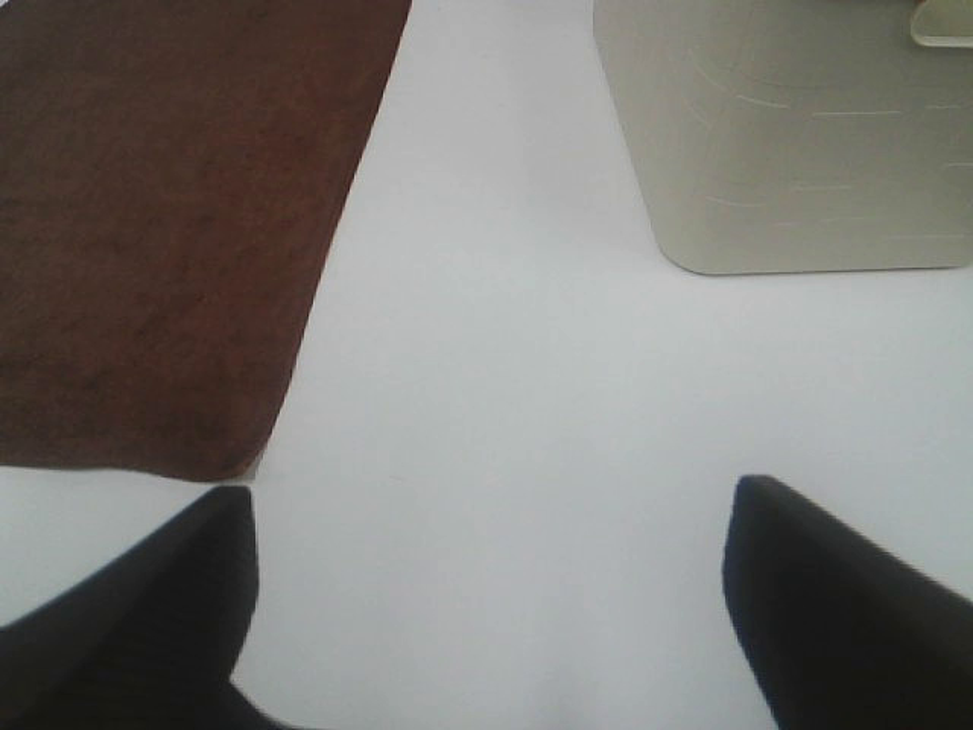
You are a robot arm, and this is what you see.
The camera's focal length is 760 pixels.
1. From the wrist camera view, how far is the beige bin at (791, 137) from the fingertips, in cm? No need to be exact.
About 32cm.
